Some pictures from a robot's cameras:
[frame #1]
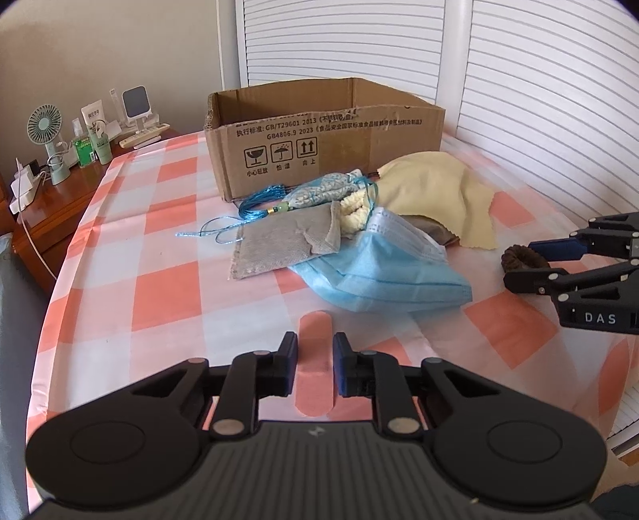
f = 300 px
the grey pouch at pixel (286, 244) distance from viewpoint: 20.7 centimeters
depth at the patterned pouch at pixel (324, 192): 23.7 centimeters
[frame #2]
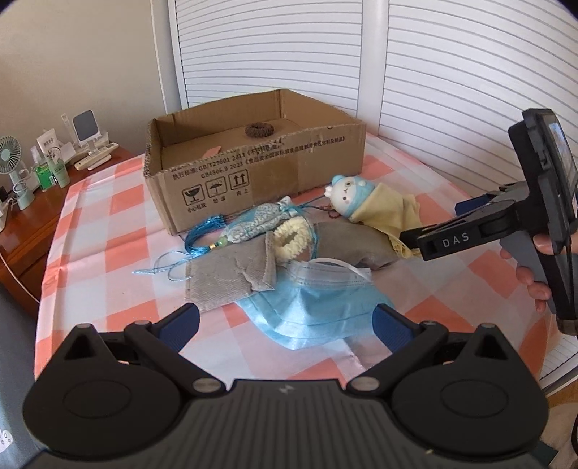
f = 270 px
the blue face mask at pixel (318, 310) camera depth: 16.1 centimeters
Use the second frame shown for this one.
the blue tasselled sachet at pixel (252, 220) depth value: 24.1 centimeters
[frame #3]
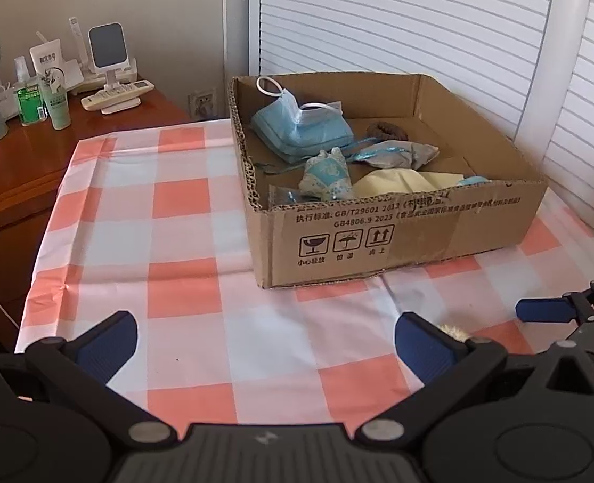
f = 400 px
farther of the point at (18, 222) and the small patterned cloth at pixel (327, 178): the point at (18, 222)
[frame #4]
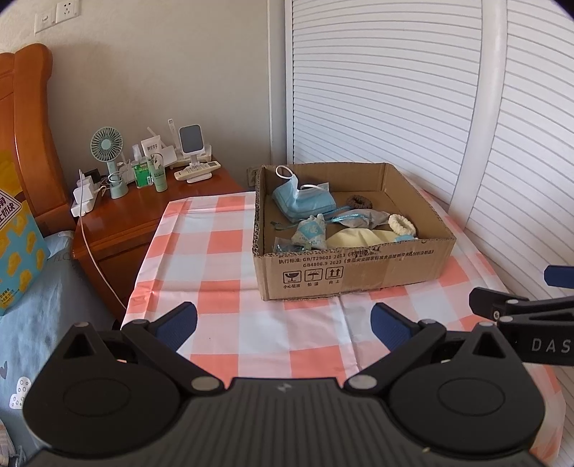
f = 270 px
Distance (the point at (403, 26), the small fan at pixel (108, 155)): 82.9 centimeters
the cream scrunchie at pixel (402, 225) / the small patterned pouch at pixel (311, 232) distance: 15.4 centimeters
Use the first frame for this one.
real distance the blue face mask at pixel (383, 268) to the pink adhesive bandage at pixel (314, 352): 5.7 centimeters
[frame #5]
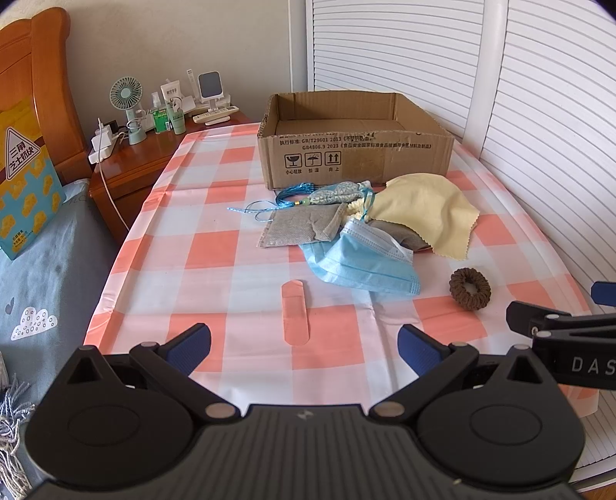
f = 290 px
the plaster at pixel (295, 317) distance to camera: 23.6 centimeters
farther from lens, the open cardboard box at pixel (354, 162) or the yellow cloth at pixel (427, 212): the open cardboard box
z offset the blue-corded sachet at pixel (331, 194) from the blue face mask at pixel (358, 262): 8.1 centimeters
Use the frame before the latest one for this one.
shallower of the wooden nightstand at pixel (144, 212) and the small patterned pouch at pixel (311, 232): the small patterned pouch
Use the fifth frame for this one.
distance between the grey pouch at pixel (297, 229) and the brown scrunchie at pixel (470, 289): 18.3 centimeters
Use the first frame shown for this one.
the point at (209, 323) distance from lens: 18.1 centimeters
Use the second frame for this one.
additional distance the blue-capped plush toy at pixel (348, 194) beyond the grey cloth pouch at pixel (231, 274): 4.7 centimeters
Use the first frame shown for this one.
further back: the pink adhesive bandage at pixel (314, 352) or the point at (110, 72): the point at (110, 72)
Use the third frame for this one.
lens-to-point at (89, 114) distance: 61.4 centimeters
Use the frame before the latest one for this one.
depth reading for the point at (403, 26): 41.1 centimeters
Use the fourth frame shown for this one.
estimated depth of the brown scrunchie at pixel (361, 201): 45.9 centimeters
